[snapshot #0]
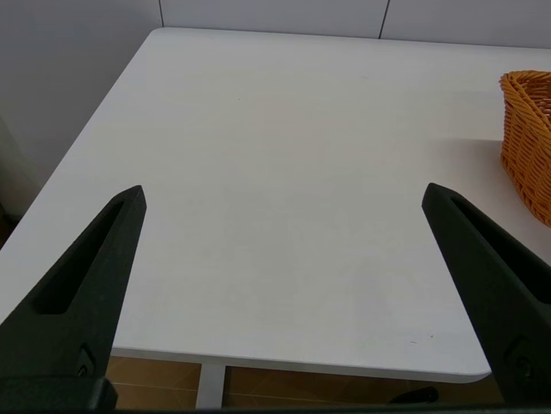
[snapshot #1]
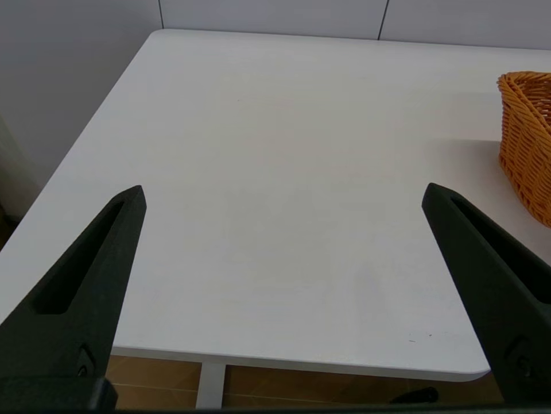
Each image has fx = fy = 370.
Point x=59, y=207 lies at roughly 35 cm from the camera.
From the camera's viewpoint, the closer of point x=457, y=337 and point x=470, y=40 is point x=457, y=337.
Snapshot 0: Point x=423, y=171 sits 43 cm from the camera.
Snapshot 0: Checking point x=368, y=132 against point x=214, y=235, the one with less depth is point x=214, y=235.
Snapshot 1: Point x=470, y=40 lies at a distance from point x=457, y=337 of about 61 cm.
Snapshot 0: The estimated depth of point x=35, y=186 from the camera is 107 cm.
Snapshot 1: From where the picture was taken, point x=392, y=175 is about 42 cm away.
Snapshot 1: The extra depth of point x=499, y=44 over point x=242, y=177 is 29 cm.
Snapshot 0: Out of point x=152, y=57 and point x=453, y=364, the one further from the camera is point x=152, y=57.
